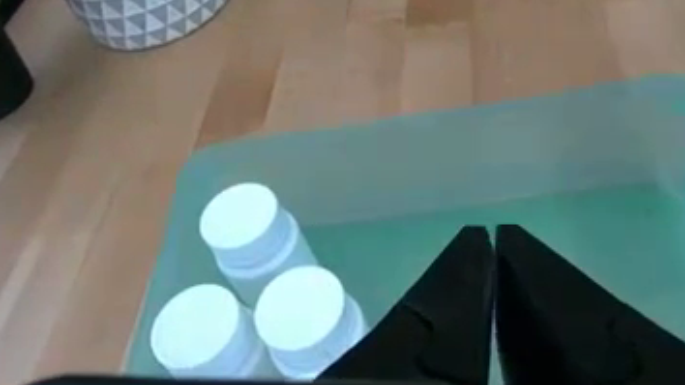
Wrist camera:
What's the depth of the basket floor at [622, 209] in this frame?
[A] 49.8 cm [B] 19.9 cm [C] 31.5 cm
C
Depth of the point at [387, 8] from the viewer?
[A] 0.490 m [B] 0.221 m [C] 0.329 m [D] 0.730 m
A
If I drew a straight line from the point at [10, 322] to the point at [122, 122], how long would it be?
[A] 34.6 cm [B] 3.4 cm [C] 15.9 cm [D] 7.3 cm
C
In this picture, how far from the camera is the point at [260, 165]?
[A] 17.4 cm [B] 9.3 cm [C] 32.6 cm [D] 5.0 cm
C
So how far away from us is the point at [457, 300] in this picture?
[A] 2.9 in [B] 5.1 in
A
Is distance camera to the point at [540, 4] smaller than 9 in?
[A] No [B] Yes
A
